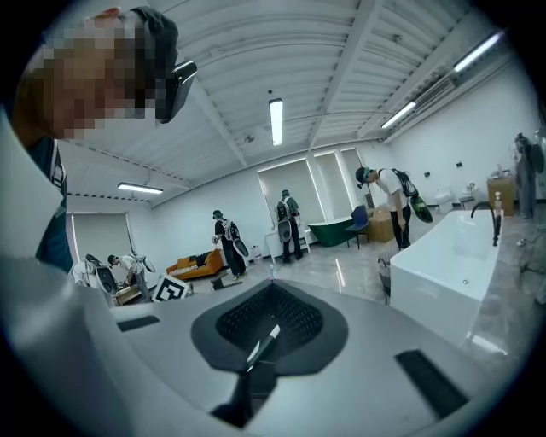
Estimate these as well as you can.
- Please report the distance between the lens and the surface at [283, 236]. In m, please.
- 2.713 m or so.
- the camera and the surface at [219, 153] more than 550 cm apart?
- no
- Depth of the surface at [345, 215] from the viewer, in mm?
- Roughly 3636 mm from the viewpoint.
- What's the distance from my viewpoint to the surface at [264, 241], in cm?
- The depth is 354.4 cm.
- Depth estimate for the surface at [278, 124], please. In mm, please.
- Depth: 1815 mm.
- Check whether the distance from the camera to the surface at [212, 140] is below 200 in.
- yes
